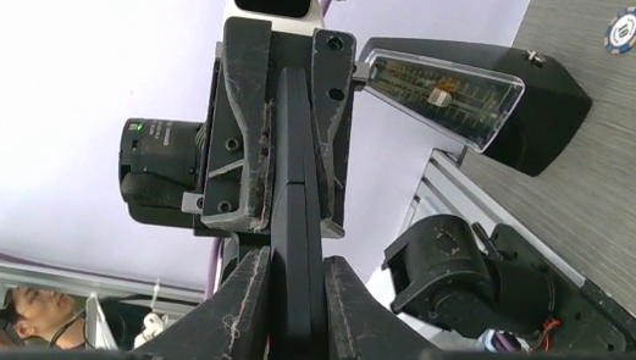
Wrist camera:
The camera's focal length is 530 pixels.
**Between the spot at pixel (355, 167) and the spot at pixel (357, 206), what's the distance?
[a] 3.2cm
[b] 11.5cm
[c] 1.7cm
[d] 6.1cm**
d

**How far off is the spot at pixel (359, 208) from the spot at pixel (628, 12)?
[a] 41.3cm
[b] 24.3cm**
a

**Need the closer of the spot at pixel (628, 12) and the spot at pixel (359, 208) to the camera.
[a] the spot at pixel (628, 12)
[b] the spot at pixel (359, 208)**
a

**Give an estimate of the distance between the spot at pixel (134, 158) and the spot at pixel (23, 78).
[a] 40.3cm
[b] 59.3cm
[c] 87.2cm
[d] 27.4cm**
a

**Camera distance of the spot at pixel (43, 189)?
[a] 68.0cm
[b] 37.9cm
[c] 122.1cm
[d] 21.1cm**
a

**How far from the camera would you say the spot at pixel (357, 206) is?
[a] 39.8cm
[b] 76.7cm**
b

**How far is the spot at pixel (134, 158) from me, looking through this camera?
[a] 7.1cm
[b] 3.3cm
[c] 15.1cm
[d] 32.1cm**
d

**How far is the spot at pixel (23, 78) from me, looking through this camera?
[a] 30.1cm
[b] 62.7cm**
b

